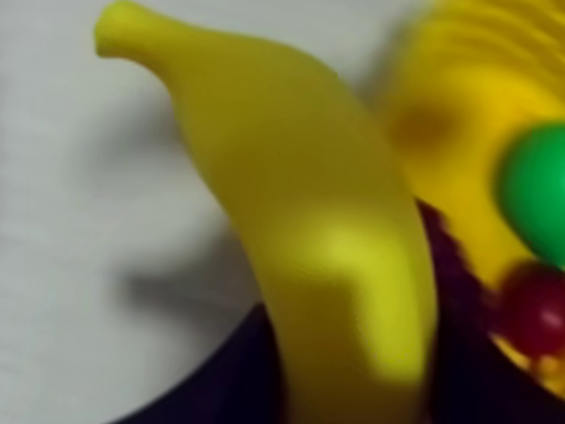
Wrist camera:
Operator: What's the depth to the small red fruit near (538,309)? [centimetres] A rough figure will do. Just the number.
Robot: 26
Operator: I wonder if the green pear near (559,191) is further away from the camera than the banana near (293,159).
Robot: Yes
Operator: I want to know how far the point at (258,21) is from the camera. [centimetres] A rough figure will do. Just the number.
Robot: 29
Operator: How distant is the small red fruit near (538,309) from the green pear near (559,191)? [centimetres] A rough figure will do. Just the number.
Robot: 6
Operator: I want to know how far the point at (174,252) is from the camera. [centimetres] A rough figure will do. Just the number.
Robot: 29
